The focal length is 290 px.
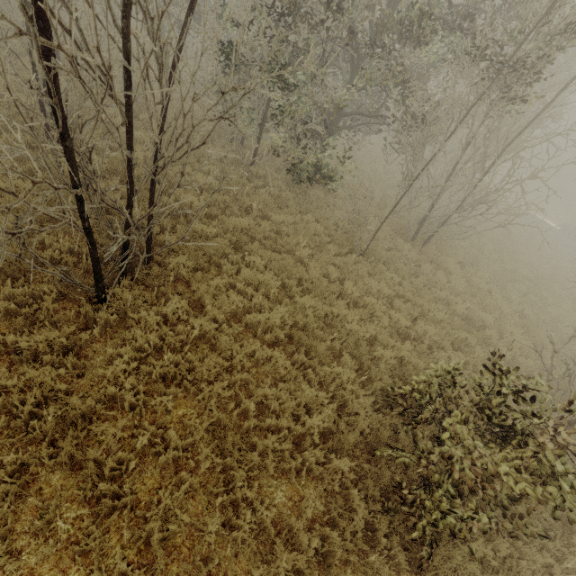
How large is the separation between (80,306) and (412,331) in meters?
7.73

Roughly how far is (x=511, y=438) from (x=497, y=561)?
2.16 m

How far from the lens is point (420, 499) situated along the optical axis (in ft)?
13.4

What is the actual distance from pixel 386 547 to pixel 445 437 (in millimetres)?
2062

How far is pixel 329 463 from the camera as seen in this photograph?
15.8 feet

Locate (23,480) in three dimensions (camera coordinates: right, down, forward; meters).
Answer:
(-3.08, 2.24, 3.36)

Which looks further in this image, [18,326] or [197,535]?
[18,326]

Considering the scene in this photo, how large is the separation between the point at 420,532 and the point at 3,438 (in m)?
5.44

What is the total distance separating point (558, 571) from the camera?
480 centimetres

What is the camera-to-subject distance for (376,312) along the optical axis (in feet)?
25.6

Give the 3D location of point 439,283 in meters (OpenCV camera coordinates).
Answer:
(5.35, -0.17, 10.16)

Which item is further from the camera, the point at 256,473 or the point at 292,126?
the point at 292,126

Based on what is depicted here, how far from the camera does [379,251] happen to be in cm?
1032

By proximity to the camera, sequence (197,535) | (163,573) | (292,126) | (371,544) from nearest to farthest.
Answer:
(163,573) → (197,535) → (371,544) → (292,126)

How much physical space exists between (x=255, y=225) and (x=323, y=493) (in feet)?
23.9

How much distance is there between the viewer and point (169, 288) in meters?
6.16

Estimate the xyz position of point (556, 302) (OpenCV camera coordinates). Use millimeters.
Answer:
(13030, 720, 13969)

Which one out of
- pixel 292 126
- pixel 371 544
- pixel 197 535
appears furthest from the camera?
pixel 292 126

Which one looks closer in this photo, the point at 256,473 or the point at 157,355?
the point at 256,473

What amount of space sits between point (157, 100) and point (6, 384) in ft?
40.5

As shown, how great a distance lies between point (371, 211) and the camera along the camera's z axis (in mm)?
13328

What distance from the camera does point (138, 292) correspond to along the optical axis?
5.20m
